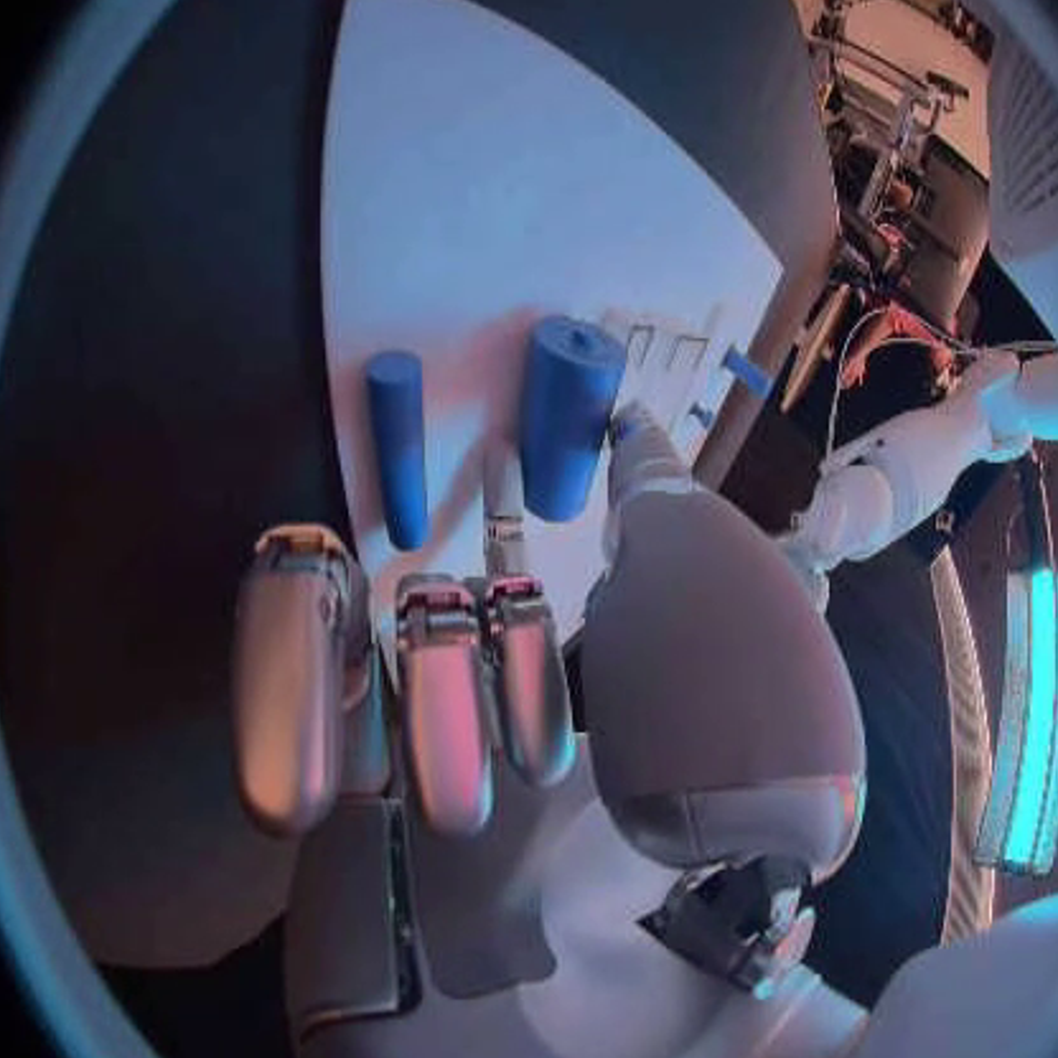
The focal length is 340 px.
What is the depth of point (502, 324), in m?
0.10
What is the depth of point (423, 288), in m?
0.07
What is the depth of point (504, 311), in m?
0.10
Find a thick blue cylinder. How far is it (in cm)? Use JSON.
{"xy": [568, 415], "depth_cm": 11.3}
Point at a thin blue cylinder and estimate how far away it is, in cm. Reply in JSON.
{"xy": [400, 451], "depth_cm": 8.0}
